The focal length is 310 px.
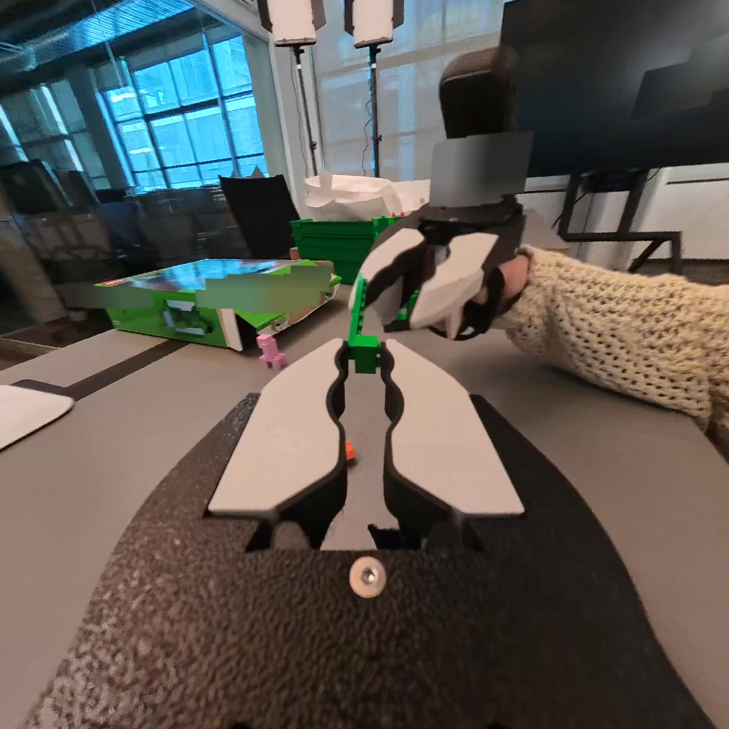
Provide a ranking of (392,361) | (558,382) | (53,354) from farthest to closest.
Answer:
(53,354) > (558,382) > (392,361)

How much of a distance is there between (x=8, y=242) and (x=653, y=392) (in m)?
4.153

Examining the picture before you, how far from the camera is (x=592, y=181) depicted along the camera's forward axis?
2240mm

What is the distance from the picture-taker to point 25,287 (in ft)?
8.816

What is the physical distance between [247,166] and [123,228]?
180.3 centimetres

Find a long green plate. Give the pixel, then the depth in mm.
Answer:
[357, 311], 158 mm

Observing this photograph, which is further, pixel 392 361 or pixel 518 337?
pixel 518 337

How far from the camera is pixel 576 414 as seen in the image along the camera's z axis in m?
0.262

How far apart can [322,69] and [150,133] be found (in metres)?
2.516

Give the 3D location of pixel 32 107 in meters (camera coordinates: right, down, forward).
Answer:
(-3.928, -3.042, 3.623)

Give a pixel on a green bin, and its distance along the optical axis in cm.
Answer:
[335,244], 63.3 cm

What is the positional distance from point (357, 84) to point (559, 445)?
14.988ft

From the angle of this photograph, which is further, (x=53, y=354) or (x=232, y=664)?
(x=53, y=354)

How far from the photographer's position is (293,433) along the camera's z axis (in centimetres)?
8.1

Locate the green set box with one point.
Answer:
[213,300]

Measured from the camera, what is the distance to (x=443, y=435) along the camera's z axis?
81 mm

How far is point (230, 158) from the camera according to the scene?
13.483 feet

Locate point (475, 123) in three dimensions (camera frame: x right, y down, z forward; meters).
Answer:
(0.073, -0.159, 0.201)

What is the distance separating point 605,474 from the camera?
0.681 feet

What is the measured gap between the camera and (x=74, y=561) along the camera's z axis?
17.9 centimetres
